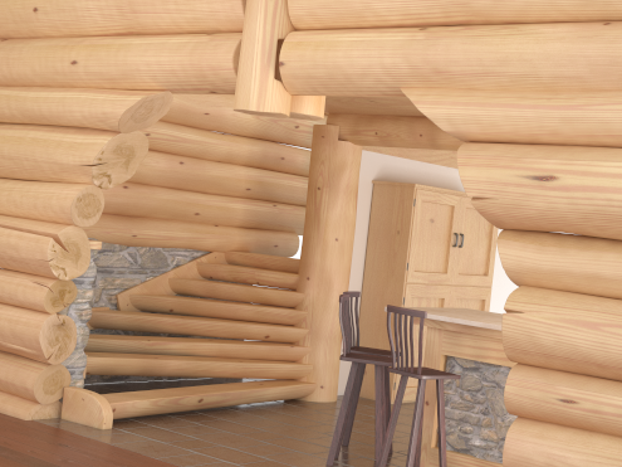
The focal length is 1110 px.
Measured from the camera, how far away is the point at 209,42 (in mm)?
8263

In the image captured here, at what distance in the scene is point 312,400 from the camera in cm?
1171

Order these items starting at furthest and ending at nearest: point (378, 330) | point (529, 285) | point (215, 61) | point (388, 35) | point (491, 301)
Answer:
point (491, 301) → point (378, 330) → point (215, 61) → point (388, 35) → point (529, 285)

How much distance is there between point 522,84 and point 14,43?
203 inches

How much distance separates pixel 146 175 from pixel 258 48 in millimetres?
4027

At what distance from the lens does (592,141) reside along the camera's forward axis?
20.6 feet

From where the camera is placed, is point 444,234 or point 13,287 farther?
point 444,234

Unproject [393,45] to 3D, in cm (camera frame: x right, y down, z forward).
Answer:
(53, -120, 711)

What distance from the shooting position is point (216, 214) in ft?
40.4

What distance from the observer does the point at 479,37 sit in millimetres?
6710

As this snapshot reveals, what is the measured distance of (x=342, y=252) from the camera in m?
11.8

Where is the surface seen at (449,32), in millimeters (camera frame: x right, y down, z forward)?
(861, -1251, 6897)

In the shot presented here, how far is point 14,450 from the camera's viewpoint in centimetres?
821

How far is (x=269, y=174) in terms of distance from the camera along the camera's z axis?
1293 cm

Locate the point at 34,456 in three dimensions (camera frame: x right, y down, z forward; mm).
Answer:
(-1961, 1584, 8077)

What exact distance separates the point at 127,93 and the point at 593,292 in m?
4.29

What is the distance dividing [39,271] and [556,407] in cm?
491

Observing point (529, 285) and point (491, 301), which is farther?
point (491, 301)

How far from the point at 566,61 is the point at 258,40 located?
7.83 ft

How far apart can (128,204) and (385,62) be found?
4.91 metres

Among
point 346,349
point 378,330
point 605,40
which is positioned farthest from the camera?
point 378,330

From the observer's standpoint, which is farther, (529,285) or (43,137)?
(43,137)

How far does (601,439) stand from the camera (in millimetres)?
6038
